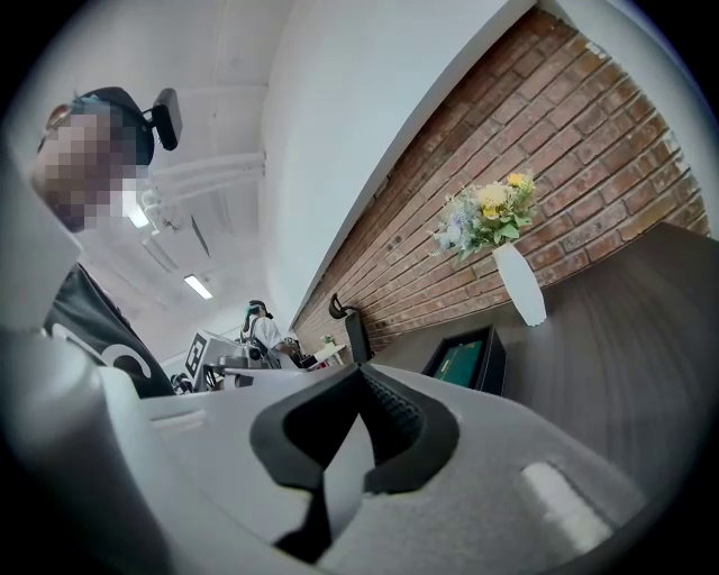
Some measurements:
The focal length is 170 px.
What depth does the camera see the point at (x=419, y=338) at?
72.7 centimetres
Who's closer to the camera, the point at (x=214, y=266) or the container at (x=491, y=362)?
the container at (x=491, y=362)
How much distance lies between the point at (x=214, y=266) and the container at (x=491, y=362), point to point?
394.1 centimetres
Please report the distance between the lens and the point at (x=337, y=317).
123.6 centimetres
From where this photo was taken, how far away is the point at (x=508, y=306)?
46.0 centimetres
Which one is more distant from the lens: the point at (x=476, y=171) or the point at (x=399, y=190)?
the point at (x=399, y=190)
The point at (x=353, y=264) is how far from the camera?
110.0 centimetres
